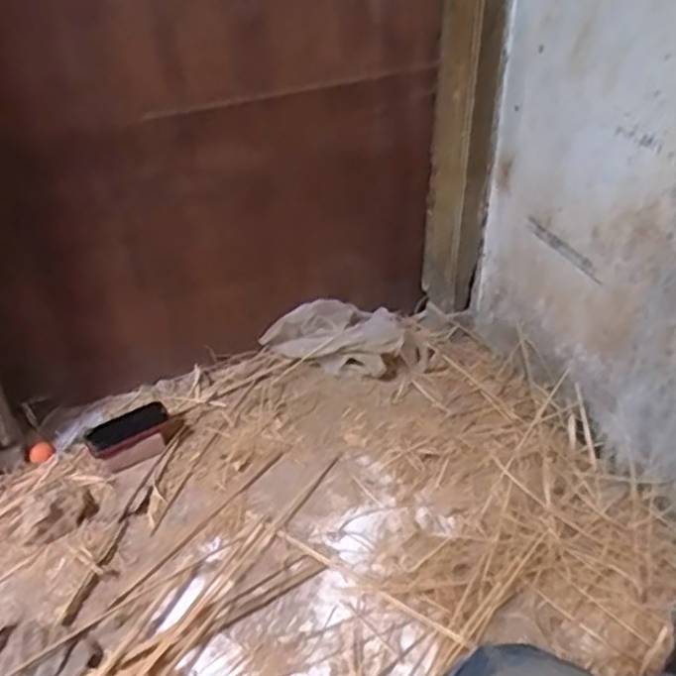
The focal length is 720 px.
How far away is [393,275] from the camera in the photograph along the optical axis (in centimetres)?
140.5

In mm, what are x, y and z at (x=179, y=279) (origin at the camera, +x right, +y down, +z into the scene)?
(-275, -103, 1252)

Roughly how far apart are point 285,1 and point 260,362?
2.045 feet

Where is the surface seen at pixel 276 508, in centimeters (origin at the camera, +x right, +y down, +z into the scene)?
(-9.5, 26.3, 110.4)

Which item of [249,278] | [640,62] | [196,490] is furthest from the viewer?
[249,278]

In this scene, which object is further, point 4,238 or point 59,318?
point 59,318

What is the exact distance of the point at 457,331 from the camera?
141.9 cm

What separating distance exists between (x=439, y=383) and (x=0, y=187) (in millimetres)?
788

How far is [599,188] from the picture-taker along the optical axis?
102.6 centimetres

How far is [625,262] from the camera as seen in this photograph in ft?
3.297

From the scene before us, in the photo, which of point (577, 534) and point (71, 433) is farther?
point (71, 433)

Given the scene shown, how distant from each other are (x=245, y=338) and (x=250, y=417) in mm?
165

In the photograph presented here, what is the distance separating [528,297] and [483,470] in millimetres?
320

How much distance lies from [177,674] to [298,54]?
912 millimetres

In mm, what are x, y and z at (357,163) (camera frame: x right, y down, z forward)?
(34, -309, 1268)

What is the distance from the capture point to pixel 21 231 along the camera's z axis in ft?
3.521

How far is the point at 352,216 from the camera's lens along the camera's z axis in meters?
1.312

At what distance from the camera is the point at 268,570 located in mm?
1019

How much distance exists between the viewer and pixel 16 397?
123.9cm

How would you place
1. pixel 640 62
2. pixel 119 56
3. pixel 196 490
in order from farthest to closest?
pixel 196 490
pixel 119 56
pixel 640 62

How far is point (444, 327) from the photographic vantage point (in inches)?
55.29

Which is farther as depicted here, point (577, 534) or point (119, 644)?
point (577, 534)

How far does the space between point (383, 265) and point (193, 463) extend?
515 millimetres
